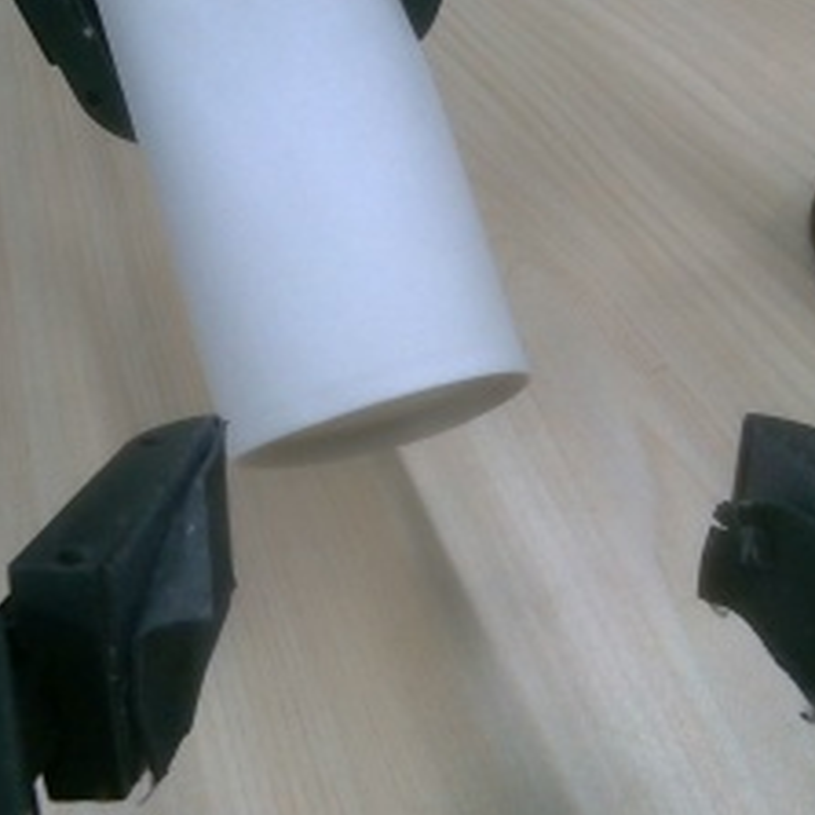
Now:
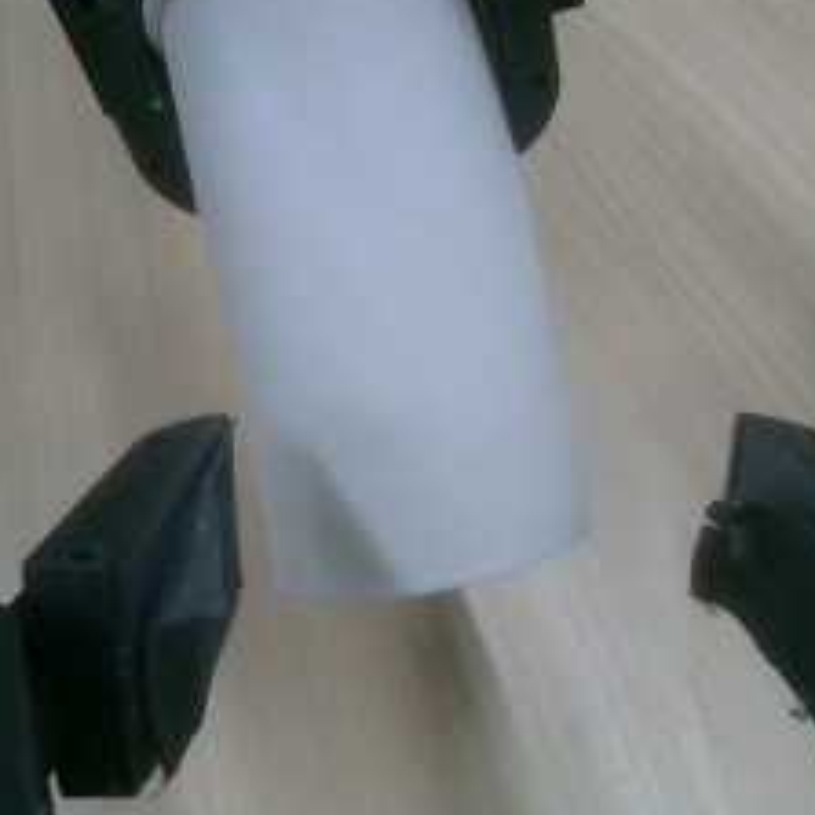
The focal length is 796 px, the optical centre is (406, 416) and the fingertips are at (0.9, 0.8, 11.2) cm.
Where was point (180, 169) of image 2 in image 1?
[117, 98]
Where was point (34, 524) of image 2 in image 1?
[31, 481]
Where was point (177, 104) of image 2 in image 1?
[114, 33]
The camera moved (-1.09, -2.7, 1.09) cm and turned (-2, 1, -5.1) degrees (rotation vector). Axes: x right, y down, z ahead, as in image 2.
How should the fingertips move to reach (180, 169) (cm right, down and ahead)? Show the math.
In image 1: (117, 98)
Lens distortion: small
Without the rotation = (117, 98) rotated by (2, -1, 5.1) degrees = (128, 37)
Disparity in y = 37 − 169 = -132 px
Pixels from centre = 37 − 416 = -379 px
Depth = (focal length × move down − pixels from centre × move ahead) ÷ disparity = (796 × (-2.7) − (-379) × 1.09) ÷ (-132) = (-2149.2 − (-413.11)) ÷ (-132) = -1736.09 ÷ (-132) = 13.2 cm
Right of the camera = (x − centre x) × depth ÷ focal length = (180 − 406) × 13.2 ÷ 796 = -3.7 cm
Down from the camera = (y − centre y) × depth ÷ focal length = (169 − 416) × 13.2 ÷ 796 = -4.1 cm
Offset = (right, down, depth) − fingertips = (-3.7, -4.1, 13.2) − (0.9, 0.8, 11.2) = (-4.6, -4.9, 2.0) cm
Would closing now pinch that exact spot? no
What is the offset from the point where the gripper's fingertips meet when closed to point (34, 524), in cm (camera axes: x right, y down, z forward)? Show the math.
In image 1: (31, 481)
Lens distortion: small
Without the rotation = (31, 481) rotated by (2, -1, 5.1) degrees = (11, 419)
Disparity in y = 419 − 524 = -105 px
Pixels from centre = 419 − 416 = 3 px
Depth = (focal length × move down − pixels from centre × move ahead) ÷ disparity = (796 × (-2.7) − 3 × 1.09) ÷ (-105) = (-2149.2 − 3.27) ÷ (-105) = -2152.47 ÷ (-105) = 20.5 cm
Right of the camera = (x − centre x) × depth ÷ focal length = (34 − 406) × 20.5 ÷ 796 = -9.6 cm
Down from the camera = (y − centre y) × depth ÷ focal length = (524 − 416) × 20.5 ÷ 796 = 2.8 cm
Offset = (right, down, depth) − fingertips = (-9.6, 2.8, 20.5) − (0.9, 0.8, 11.2) = (-10.5, 2.0, 9.3) cm
Would closing now pinch that exact spot? no
